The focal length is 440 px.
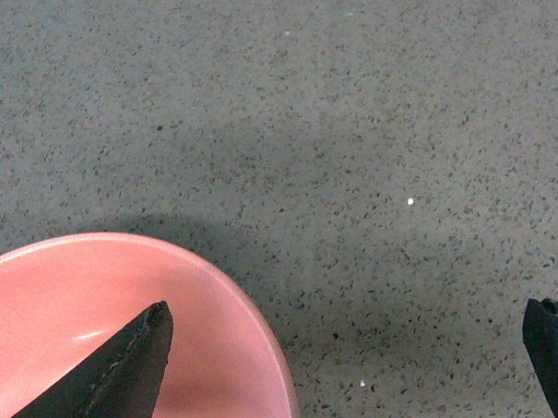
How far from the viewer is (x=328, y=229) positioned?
209 mm

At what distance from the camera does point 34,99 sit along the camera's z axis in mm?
259

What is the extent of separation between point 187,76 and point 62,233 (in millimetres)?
112

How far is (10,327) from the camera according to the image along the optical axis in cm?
16.5

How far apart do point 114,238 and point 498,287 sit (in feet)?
0.532

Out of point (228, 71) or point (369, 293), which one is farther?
point (228, 71)

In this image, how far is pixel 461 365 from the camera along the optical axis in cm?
17.7

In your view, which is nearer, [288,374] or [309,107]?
[288,374]

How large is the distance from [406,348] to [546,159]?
12.7 cm

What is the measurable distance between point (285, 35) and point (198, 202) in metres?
0.125

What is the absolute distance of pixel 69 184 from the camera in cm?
23.0

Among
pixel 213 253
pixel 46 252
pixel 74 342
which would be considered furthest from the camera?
pixel 213 253

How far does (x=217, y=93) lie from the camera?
253 mm

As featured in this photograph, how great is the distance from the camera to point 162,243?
14.5cm

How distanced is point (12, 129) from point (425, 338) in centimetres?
24.4

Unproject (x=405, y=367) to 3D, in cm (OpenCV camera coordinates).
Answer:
(5.3, 6.6, 17.8)

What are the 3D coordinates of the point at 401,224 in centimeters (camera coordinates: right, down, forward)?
(5.9, 0.7, 20.8)

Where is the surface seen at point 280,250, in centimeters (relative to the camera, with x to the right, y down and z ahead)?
(0.1, 2.0, 20.5)

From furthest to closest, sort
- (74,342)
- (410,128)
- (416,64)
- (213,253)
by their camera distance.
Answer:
(416,64), (410,128), (213,253), (74,342)

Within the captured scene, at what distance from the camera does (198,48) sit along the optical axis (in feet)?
0.888

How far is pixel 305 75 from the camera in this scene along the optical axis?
0.255 meters

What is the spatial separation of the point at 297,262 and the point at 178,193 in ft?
0.233

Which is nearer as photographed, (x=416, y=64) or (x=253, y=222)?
(x=253, y=222)
